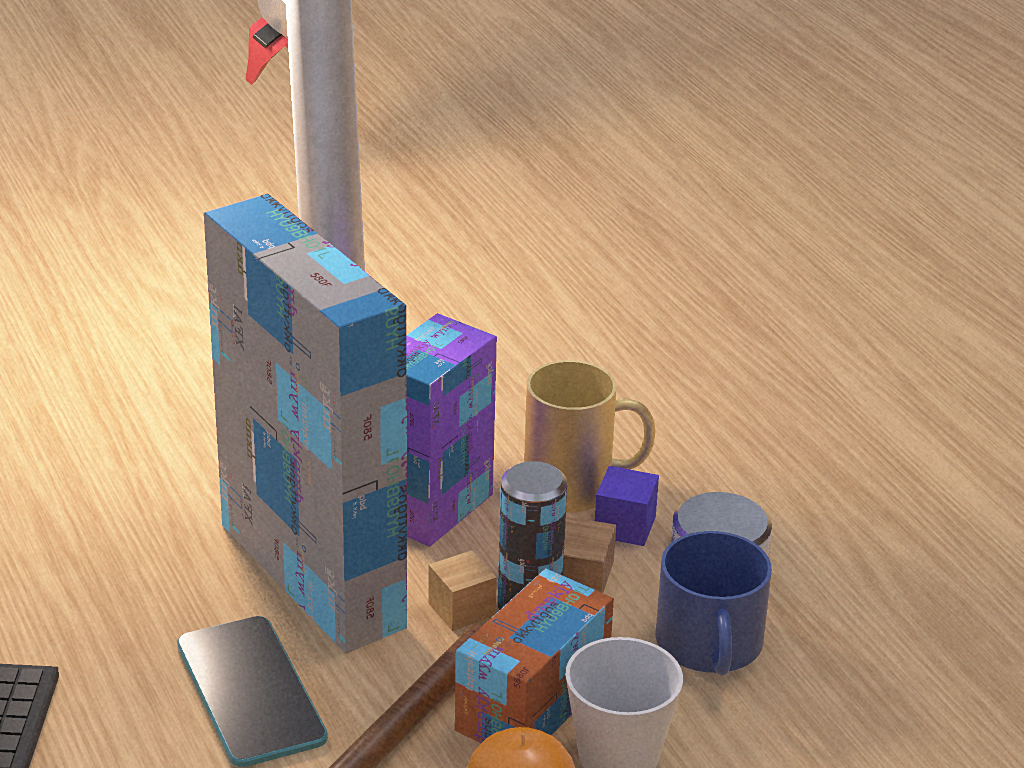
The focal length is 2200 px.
* **the mug at (578, 426) depth value:** 1.89 m.
* **proximity winner the point at (854, 216) vs the cup at (622, 688):** The cup at (622, 688).
* **the point at (442, 188) or the cube at (628, 503) farther away:** The point at (442, 188).
* **depth to the point at (472, 486):** 1.92 m.
* **the point at (807, 216) minus the point at (474, 579) depth:** 0.61 m.
